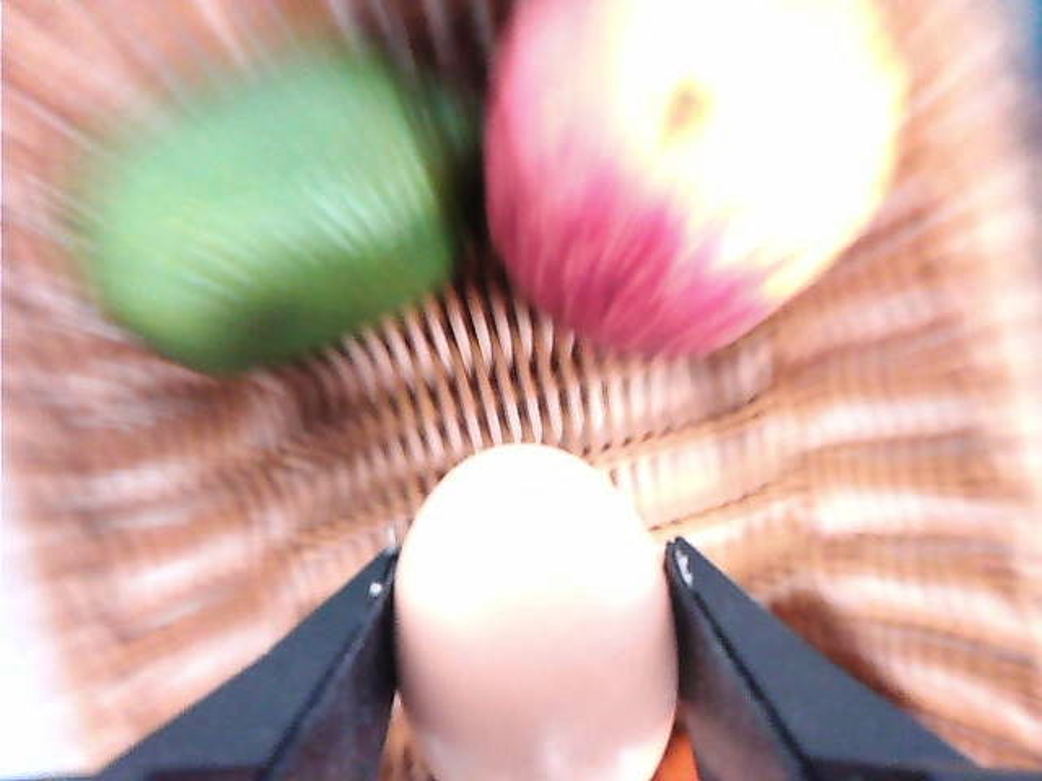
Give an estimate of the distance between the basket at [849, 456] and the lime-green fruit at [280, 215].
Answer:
~13.5 cm
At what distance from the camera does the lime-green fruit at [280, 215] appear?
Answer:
Maybe 13.5 cm.
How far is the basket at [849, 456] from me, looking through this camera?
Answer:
Somewhere near 17.4 cm.
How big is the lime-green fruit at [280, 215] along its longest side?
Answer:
My estimate is 7.7 cm.
